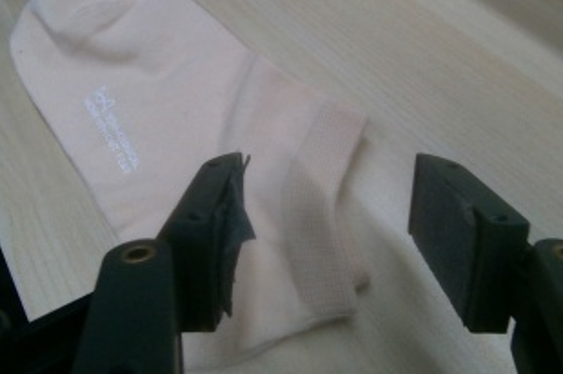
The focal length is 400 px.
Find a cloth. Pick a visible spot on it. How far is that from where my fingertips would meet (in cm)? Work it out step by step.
Where the fingertips would meet: pixel (323, 179), depth ≈ 11.2 cm
Cloth: pixel (157, 97), depth ≈ 16.6 cm
Ahead = object depth - fingertip depth = 16.6 - 11.2 = 5.4 cm
Right of the fingertips ≈ -6.5 cm
Down from the fingertips ≈ -3.1 cm
Total distance = sqrt(ahead^2 + right^2 + down^2) = sqrt(5.4^2 + (-6.5)^2 + (-3.1)^2) = 9.0 cm
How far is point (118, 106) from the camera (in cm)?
16.7
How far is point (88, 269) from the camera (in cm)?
13.6
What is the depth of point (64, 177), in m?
0.154
